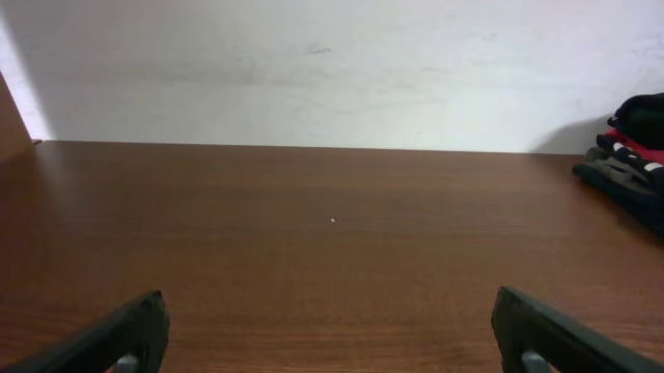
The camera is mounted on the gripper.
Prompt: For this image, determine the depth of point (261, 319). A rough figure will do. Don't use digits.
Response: thirty centimetres

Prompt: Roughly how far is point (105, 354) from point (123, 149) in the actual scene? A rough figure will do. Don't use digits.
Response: sixty-three centimetres

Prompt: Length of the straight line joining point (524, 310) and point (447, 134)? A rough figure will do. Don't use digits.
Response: fifty-seven centimetres

